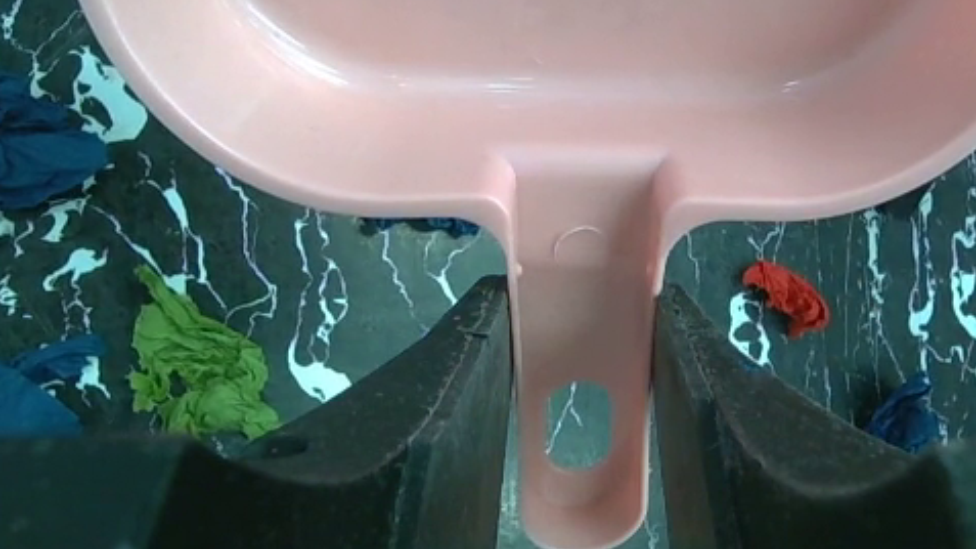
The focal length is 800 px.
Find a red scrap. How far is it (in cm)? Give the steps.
Position in the image: (792, 296)
Edges: (758, 262), (816, 328)
Apparent size = sqrt((816 - 758)^2 + (328 - 262)^2) = 88 px
Physical size ≈ 4.9 cm
Depth = focal length * physical size / apparent size = 800 * 4.9 / 88 = 44.5 cm
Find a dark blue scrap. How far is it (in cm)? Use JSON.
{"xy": [1, 398], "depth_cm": 27.2}
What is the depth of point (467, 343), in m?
0.105
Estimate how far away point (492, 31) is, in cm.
13.2
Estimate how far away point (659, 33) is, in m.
0.134
